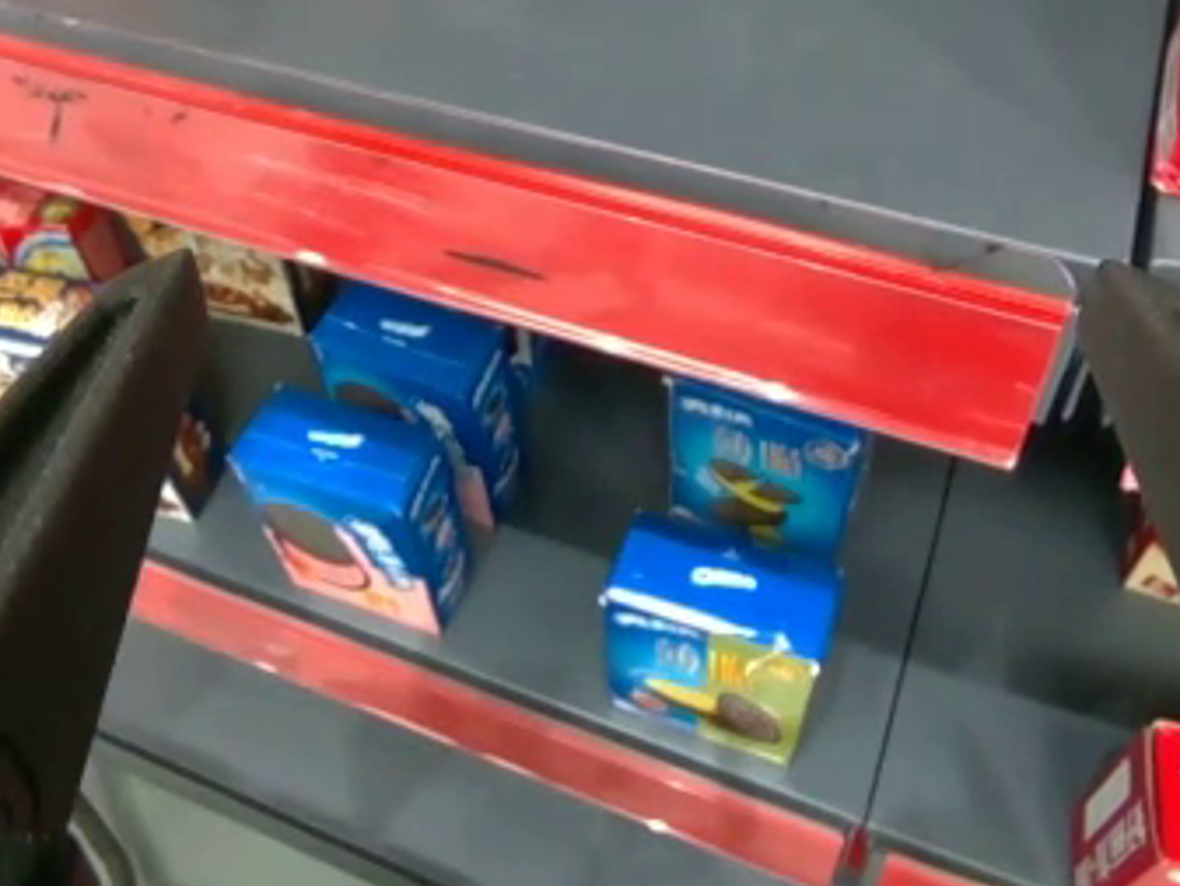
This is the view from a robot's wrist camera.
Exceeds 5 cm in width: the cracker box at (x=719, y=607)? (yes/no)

Yes.

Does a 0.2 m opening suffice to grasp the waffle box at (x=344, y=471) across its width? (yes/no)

Yes.

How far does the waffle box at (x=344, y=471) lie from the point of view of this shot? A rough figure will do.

56 cm.

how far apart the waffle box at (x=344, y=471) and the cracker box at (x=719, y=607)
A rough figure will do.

19 cm.

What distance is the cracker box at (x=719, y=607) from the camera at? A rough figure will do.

49 cm.

